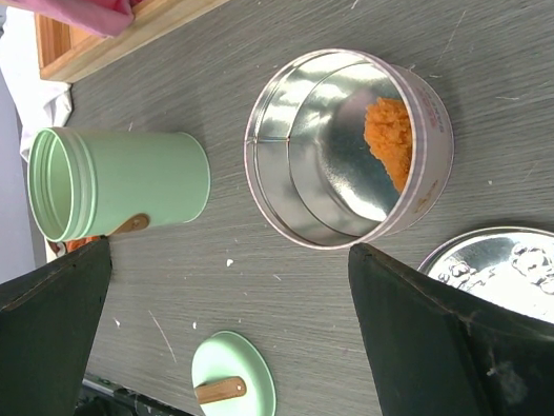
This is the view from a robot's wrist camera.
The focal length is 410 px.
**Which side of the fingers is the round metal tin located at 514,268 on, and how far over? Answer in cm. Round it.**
right 18 cm

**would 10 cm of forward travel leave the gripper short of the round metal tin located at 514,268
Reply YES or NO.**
NO

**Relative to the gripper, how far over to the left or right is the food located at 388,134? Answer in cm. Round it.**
right 10 cm

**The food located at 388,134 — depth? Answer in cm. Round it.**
27 cm

